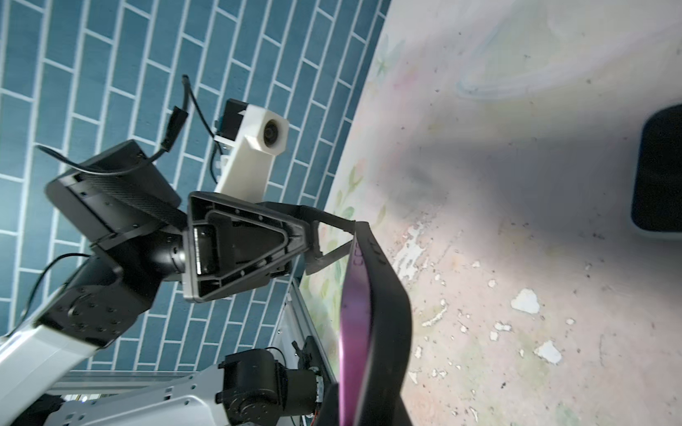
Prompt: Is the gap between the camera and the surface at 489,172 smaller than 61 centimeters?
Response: yes

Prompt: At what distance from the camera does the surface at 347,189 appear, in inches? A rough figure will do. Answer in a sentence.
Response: In this image, the depth of the surface at 347,189 is roughly 22 inches.

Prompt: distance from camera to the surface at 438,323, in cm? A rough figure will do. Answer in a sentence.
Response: In this image, the depth of the surface at 438,323 is roughly 27 centimeters.

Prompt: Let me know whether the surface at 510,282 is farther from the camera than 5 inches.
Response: yes

